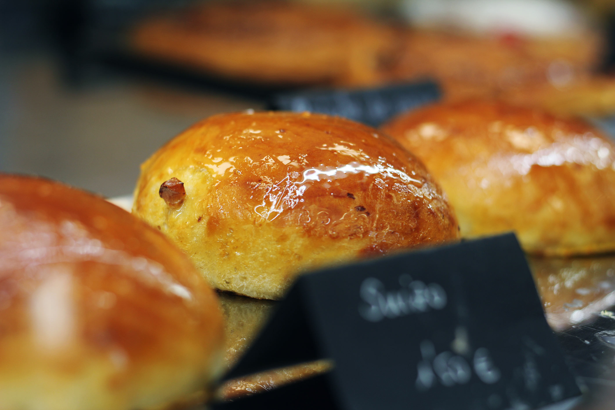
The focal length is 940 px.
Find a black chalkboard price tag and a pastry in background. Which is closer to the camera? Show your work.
Black chalkboard price tag: pixel (361, 101), depth: about 48.3 cm
Pastry in background: pixel (288, 198), depth: about 29.0 cm
Compare the depths: 29.0 < 48.3
Closer: pastry in background
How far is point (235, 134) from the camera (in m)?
0.307
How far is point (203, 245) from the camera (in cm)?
29.7
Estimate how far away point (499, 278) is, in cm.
25.0
